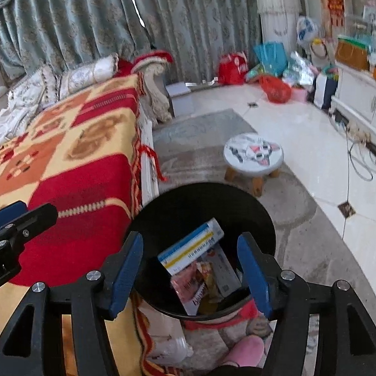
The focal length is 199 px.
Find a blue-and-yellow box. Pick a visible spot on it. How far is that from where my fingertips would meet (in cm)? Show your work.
Where the fingertips would meet: pixel (188, 240), depth ≈ 12.9 cm
Blue-and-yellow box: pixel (191, 245), depth ≈ 34.7 cm
Ahead = object depth - fingertip depth = 34.7 - 12.9 = 21.8 cm
Right of the fingertips ≈ 0.8 cm
Down from the fingertips ≈ 7.0 cm
Straight-line distance = √(ahead² + right² + down²) = √(21.8² + 0.8² + 7.0²) = 22.9 cm
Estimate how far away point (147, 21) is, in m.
1.493
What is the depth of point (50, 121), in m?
0.734
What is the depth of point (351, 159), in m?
0.889
